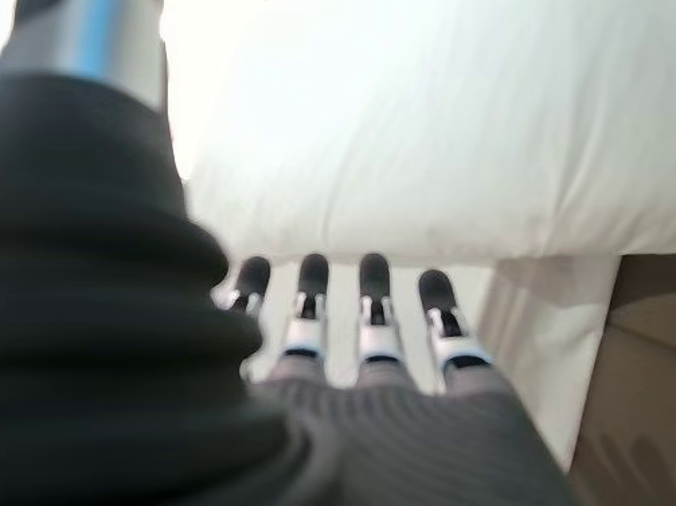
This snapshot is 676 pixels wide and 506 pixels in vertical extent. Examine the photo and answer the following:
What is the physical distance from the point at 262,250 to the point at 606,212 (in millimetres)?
580

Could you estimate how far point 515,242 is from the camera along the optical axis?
16.53 inches

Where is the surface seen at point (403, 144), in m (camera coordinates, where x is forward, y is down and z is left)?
(0.482, -0.128, -0.077)

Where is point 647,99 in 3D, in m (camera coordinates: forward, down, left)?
(0.347, -0.125, -0.249)

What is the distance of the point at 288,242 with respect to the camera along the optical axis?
714mm

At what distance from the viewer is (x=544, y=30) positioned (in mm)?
385

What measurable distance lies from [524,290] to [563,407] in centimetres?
11.8

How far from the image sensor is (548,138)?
374 mm

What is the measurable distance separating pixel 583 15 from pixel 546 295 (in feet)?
0.89

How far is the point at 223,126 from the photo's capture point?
1.00 m

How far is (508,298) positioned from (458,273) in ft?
0.17

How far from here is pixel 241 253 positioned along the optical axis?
35.00 inches

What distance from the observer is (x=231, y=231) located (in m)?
0.87

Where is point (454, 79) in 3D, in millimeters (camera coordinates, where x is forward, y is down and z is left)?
(443, -187, -125)

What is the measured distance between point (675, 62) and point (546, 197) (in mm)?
142

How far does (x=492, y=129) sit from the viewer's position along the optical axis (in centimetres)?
40.5

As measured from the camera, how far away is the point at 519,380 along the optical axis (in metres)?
0.46

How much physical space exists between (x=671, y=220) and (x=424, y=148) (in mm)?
219
